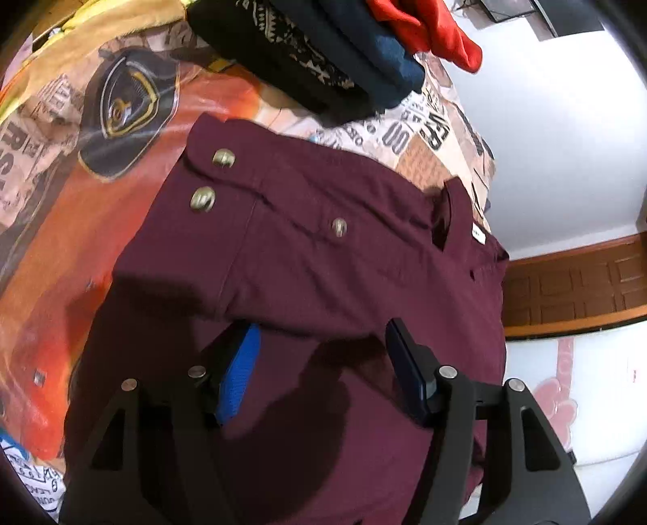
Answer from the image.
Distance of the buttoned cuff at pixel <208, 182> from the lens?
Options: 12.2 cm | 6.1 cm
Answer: 12.2 cm
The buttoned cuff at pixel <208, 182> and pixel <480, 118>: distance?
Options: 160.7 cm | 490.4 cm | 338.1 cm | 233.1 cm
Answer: 160.7 cm
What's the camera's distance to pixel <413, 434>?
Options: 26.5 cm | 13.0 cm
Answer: 13.0 cm
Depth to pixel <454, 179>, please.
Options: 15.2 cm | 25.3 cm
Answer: 25.3 cm
